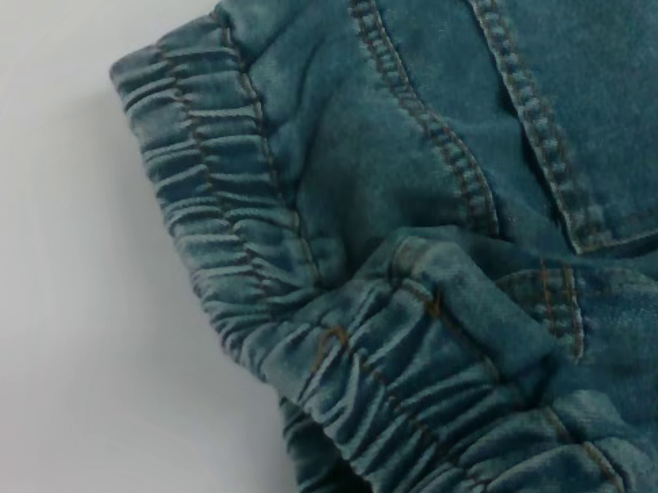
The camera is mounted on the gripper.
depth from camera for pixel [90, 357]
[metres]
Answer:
It's roughly 0.279 metres from the lens.
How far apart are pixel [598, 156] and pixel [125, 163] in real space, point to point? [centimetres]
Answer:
approx 16.5 centimetres
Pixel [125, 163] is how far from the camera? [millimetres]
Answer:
About 297 millimetres from the camera.
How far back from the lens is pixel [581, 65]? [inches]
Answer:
Looks like 11.4 inches.
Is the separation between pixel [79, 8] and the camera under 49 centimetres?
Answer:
yes
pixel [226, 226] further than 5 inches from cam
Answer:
yes
